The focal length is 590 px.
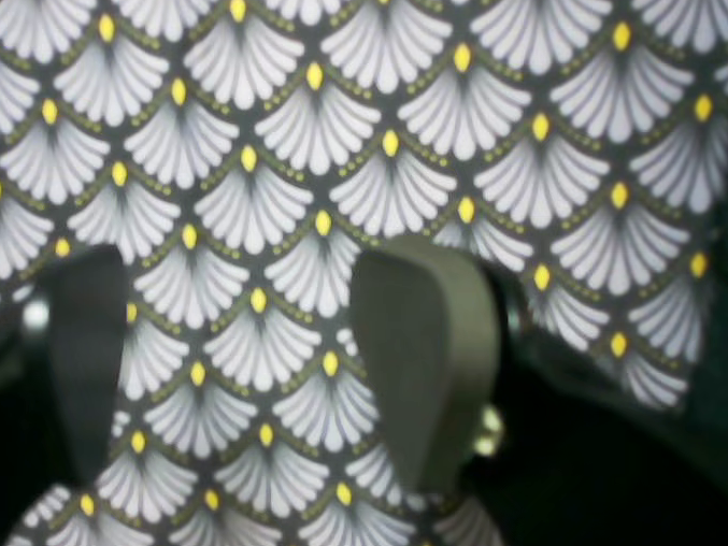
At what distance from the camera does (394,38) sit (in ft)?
0.517

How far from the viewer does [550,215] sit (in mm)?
163

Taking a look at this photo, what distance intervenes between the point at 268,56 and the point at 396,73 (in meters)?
0.033

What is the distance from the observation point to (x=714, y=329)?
0.158 m

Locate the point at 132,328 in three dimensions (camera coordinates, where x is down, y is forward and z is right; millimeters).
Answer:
(15, 155, -65)

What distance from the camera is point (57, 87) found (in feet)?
0.493

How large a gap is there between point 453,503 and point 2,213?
150 mm

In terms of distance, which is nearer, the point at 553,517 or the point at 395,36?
the point at 553,517

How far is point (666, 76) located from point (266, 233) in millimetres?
106

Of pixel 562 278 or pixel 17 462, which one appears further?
pixel 562 278

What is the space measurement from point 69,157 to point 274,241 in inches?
2.41

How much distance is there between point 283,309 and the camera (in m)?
0.157

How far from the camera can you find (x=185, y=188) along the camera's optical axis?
0.154m

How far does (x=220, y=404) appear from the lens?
0.157 meters

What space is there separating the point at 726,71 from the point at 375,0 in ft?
0.285

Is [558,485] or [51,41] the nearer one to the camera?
[558,485]

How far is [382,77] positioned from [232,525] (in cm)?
12.9

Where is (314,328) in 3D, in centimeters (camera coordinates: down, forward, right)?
(1.5, 15.8, -1.4)

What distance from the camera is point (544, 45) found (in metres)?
0.161

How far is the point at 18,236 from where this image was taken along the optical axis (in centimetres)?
15.2

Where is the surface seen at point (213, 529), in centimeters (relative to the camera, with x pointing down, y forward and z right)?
(7.4, 15.8, -4.3)
